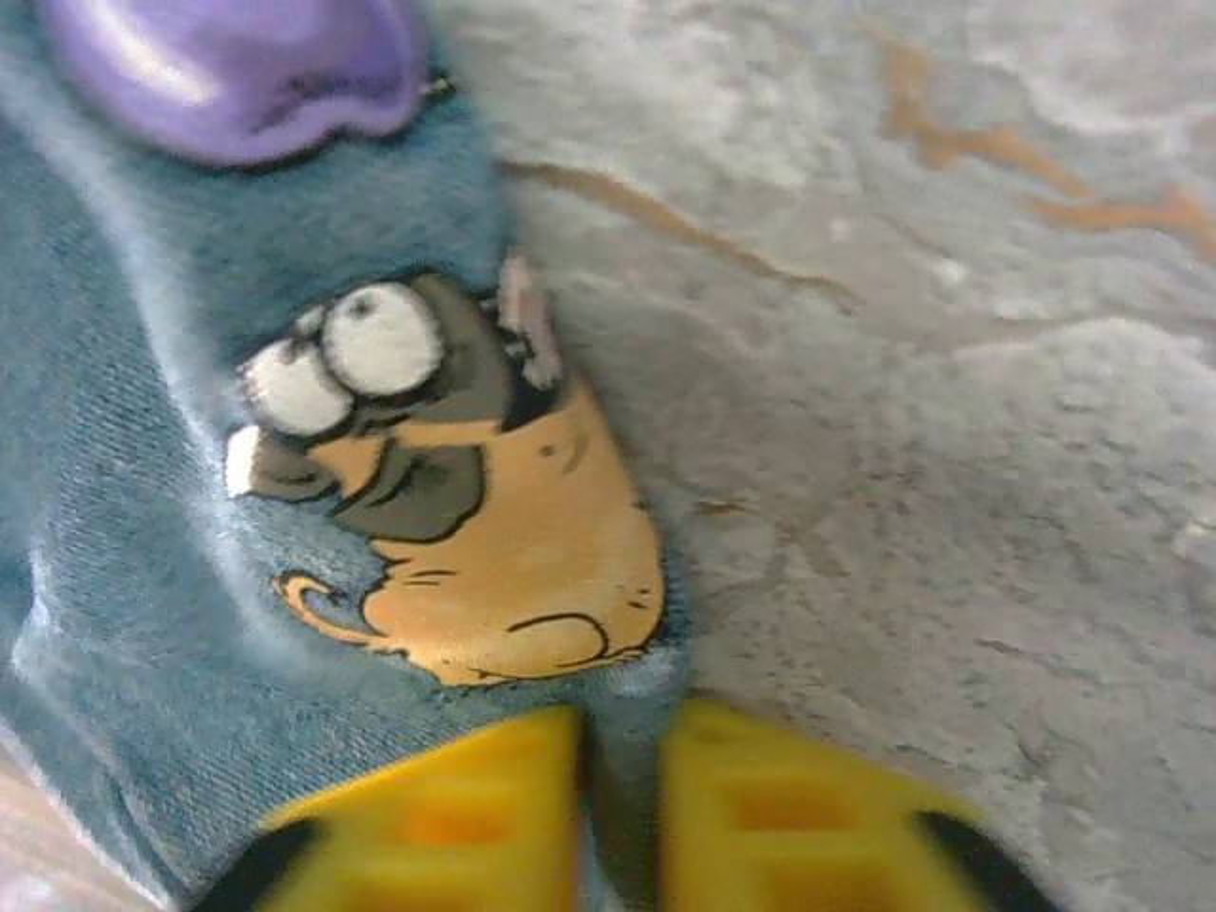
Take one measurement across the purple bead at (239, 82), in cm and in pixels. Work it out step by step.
Real size ≈ 3.3 cm
Endpoints: (75, 82), (424, 82)
Apparent size = 424 - 75 = 349 px
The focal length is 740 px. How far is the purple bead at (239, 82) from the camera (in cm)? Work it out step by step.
Distance = focal length · real size / apparent size = 740 · 3.3 / 349 = 7.0 cm
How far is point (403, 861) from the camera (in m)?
0.060
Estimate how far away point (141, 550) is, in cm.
9.5
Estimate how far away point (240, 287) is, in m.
0.071
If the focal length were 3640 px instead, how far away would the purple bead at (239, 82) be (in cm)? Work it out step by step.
Distance = focal length · real size / apparent size = 3640 · 3.3 / 349 = 34.4 cm
